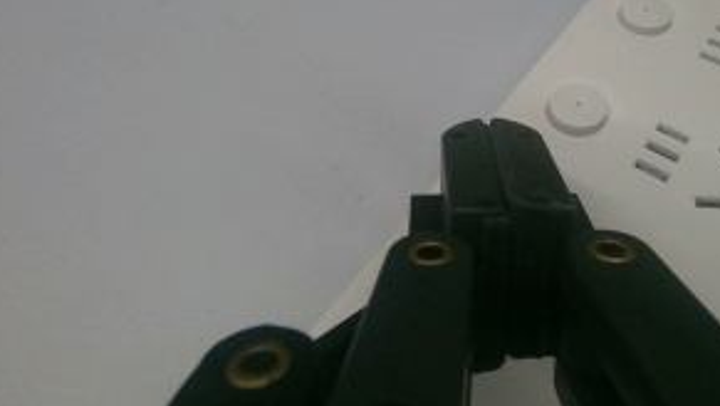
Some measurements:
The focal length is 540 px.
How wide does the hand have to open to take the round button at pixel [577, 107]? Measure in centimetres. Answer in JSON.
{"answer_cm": 1.4}

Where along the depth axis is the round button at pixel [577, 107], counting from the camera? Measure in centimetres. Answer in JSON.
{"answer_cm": 13.2}

